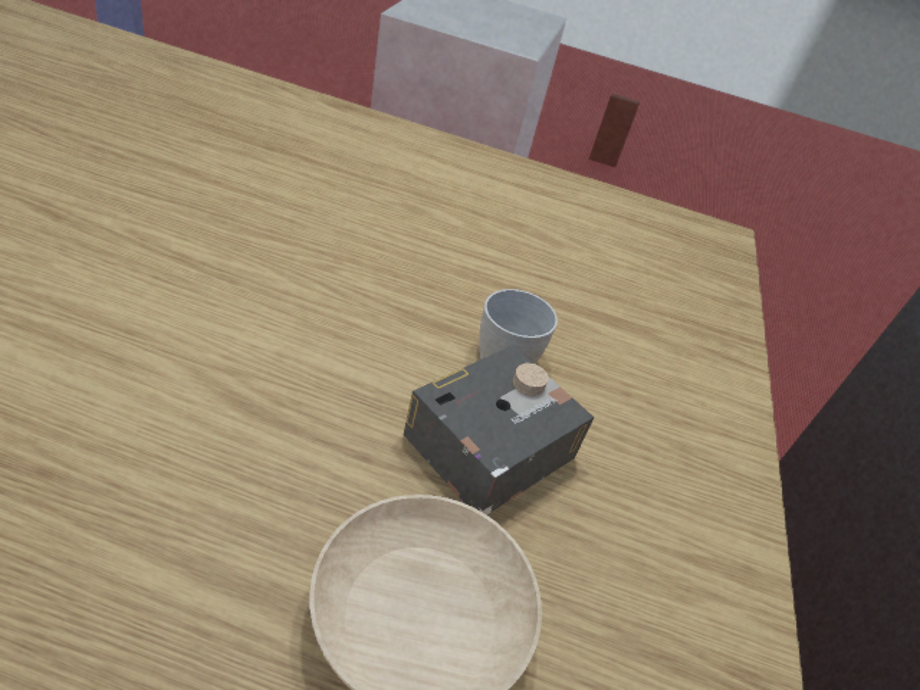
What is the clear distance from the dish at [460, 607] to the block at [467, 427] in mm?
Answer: 17 millimeters
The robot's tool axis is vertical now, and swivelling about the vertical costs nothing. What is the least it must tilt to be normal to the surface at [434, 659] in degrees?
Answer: 0 deg
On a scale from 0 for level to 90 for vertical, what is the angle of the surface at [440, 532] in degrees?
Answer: 44 deg
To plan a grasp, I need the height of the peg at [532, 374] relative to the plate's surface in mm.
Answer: 11 millimeters
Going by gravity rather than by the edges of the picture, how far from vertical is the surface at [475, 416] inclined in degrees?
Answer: 90 deg
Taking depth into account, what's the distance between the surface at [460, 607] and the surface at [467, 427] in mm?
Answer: 129 millimeters
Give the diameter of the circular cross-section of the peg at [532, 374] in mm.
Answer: 28 millimeters
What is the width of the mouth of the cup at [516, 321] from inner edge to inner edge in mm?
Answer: 66 millimeters
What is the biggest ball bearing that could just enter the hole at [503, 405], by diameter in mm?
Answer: 13 millimeters
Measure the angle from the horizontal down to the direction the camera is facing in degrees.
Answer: 41 deg
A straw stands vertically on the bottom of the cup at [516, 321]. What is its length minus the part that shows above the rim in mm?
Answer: 57 millimeters
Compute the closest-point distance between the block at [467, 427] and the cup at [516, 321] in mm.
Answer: 7 millimeters
